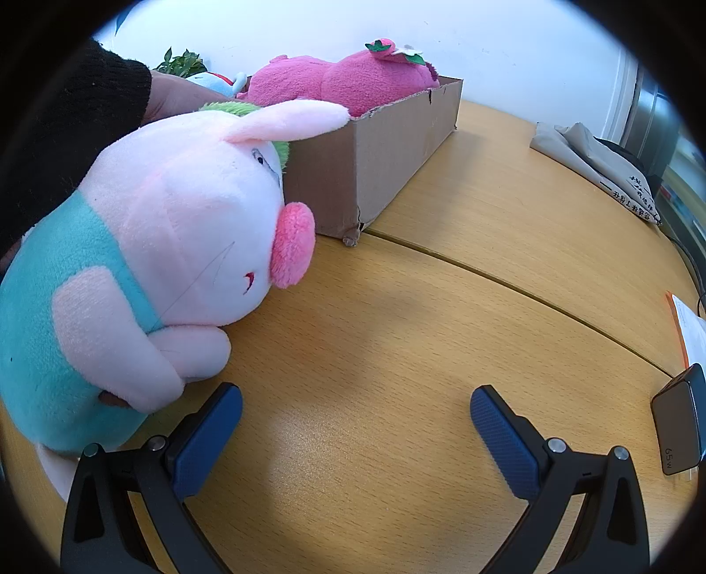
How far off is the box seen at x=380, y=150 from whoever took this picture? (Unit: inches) 5.6 inches
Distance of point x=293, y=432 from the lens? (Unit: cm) 10.4 centimetres
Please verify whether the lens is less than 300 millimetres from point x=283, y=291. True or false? true
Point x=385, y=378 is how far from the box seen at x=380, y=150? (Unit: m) 0.127 metres
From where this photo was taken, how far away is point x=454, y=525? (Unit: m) 0.078 metres
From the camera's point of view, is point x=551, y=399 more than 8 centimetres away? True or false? true
